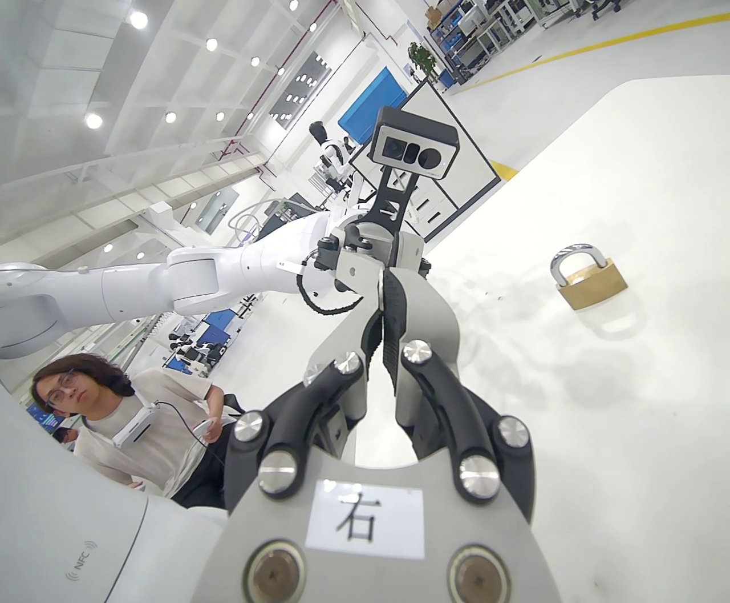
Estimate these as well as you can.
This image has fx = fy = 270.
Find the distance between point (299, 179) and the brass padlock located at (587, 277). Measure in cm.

598.5 centimeters.

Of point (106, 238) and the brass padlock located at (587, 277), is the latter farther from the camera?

No.

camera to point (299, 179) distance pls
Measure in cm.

556.8 centimeters.

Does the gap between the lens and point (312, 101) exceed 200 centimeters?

Yes.

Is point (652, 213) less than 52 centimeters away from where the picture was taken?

Yes.

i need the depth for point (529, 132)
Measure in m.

2.130 meters.

